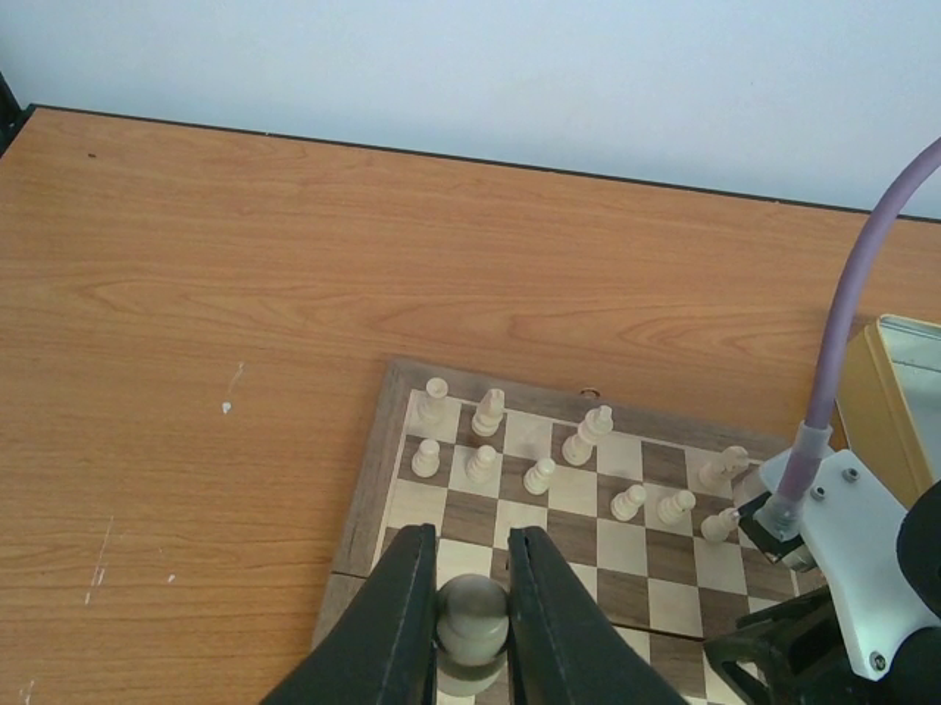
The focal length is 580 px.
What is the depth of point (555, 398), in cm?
39.1
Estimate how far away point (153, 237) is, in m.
0.444
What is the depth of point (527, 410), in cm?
38.2
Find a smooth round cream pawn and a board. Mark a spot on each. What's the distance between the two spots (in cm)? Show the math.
Smooth round cream pawn: at (427, 458), depth ≈ 33.0 cm
Board: at (671, 588), depth ≈ 32.9 cm
Offset in the image plane ≈ 15.9 cm
Depth offset = 33.0 - 32.9 = 0.1 cm
Total distance = √(offset in the image plane² + depth offset²) = √(15.9² + 0.1²) = 15.9 cm
